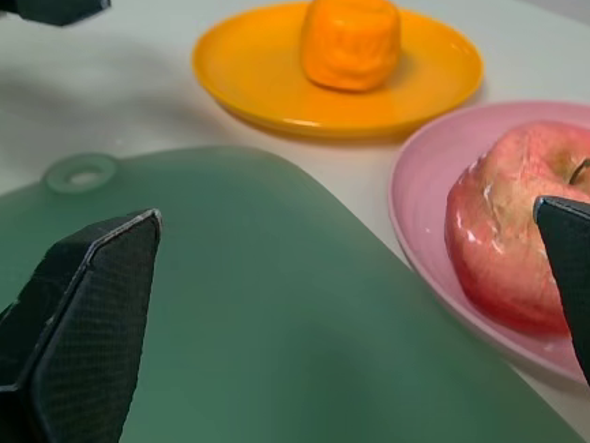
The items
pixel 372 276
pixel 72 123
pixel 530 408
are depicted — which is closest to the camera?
pixel 530 408

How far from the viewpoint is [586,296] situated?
0.09 meters

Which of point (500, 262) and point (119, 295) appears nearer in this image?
point (119, 295)

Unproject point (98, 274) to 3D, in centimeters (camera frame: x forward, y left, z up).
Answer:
(7.4, 2.7, -0.7)

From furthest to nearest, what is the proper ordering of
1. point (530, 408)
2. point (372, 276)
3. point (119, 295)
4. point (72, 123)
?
point (72, 123) > point (372, 276) > point (530, 408) > point (119, 295)

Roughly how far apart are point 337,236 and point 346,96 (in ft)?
0.47

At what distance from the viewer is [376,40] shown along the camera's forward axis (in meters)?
0.33

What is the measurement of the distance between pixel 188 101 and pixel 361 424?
0.834ft

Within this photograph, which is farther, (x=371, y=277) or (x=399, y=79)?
(x=399, y=79)

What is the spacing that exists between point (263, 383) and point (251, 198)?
11.0cm

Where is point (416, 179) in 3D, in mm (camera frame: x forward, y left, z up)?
(283, -64, 22)

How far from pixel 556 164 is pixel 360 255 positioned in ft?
0.30

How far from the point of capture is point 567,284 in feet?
0.30

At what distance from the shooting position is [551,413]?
0.615 ft

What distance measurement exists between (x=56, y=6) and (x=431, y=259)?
188mm

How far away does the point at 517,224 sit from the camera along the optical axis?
20.4 centimetres

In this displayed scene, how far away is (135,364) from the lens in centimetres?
8.8

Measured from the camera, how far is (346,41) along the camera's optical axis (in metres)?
0.33

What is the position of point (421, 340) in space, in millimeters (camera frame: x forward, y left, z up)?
(210, -49, -46)

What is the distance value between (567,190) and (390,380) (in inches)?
3.98

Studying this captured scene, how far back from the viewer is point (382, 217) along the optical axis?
0.27m

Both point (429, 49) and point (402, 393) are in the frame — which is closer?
point (402, 393)

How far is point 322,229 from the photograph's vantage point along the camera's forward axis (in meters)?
0.26
